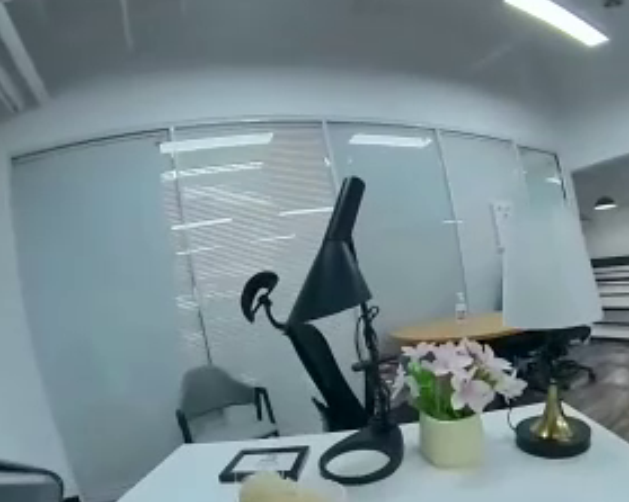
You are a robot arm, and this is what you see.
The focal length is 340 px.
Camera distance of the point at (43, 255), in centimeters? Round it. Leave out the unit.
182
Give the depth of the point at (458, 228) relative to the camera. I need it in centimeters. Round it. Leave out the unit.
278
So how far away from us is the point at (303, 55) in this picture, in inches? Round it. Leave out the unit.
103
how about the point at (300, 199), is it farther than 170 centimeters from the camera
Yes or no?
Yes.
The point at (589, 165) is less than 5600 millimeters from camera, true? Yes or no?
Yes.
